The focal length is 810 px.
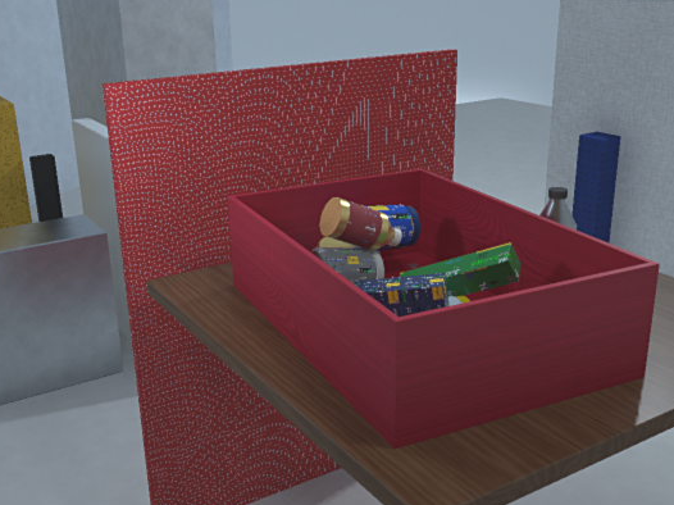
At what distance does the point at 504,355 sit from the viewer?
1.017 metres

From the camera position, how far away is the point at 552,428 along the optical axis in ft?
3.363

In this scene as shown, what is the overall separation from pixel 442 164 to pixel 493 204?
1.916 feet

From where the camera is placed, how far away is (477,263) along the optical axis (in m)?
1.238

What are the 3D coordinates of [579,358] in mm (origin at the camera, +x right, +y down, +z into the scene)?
(319, 139, 1078)

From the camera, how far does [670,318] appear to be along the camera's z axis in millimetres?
1331

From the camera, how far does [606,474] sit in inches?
79.58

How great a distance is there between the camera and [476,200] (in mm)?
1434

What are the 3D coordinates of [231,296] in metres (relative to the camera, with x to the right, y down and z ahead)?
(-0.188, 0.079, 1.442)

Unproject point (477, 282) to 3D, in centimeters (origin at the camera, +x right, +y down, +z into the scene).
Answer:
(21.3, 4.6, 124.3)

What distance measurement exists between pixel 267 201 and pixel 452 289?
39.5cm

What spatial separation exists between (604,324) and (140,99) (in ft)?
3.017

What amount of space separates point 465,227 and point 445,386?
21.22 inches

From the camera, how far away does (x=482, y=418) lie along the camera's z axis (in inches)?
40.70

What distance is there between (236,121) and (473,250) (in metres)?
0.542

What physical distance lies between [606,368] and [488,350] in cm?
20.9

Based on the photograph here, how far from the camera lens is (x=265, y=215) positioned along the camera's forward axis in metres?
1.472

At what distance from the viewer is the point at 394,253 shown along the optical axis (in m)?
1.619
